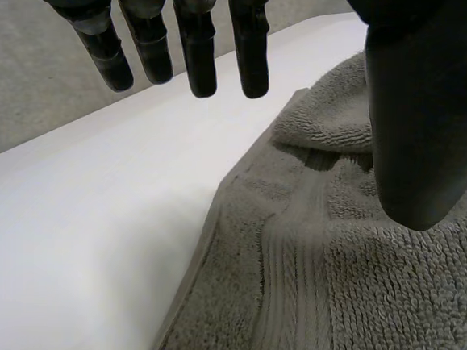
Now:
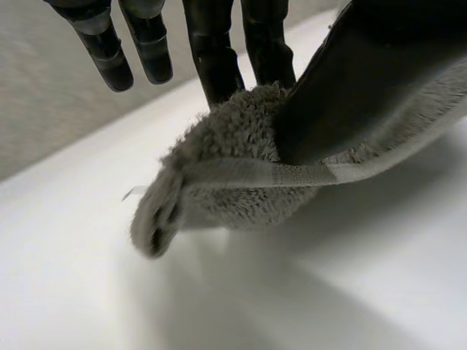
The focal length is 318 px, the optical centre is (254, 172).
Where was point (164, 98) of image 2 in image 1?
[151, 90]
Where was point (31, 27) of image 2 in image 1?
[19, 8]
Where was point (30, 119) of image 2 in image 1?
[13, 102]
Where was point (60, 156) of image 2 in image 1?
[43, 141]
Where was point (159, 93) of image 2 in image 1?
[147, 85]
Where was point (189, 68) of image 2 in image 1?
[180, 62]
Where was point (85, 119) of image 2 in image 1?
[70, 106]
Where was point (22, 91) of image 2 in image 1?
[7, 73]
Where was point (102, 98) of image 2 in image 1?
[89, 86]
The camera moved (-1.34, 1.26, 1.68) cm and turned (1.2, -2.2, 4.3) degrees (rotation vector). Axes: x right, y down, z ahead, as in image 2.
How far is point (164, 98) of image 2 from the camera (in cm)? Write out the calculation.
In image 1: (151, 90)
Lens distortion: small
With the camera's turn undone = (151, 90) rotated by (-1.2, 2.2, -4.3) degrees = (159, 105)
Disparity in y = 105 − 98 = 7 px, too small to triangulate
Depth ≈ 67.9 cm
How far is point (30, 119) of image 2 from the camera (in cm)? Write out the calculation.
In image 1: (13, 102)
Lens distortion: small
With the camera's turn undone = (13, 102) rotated by (-1.2, 2.2, -4.3) degrees = (28, 128)
Disparity in y = 128 − 119 = 9 px, too small to triangulate
Depth ≈ 56.4 cm
